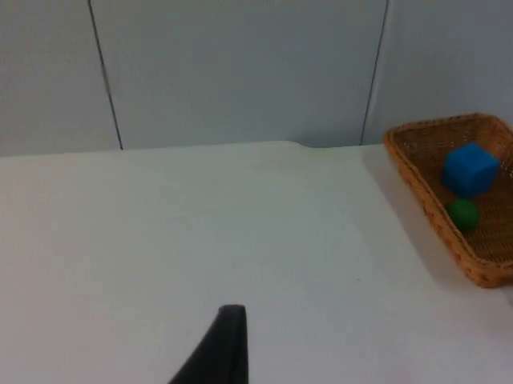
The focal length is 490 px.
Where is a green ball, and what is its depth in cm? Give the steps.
Location: (462, 214)
Edges: (454, 199), (474, 228)
Apparent size = √((474 − 454)² + (228 − 199)²) = 35 px
Real size ≈ 4.4 cm
Depth = focal length × real size / apparent size = 490 × 4.4 / 35 = 61.6 cm
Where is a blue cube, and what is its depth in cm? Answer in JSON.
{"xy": [469, 169], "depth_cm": 65.9}
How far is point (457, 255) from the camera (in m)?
0.589
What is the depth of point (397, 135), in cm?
74.0
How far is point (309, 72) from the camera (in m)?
0.738
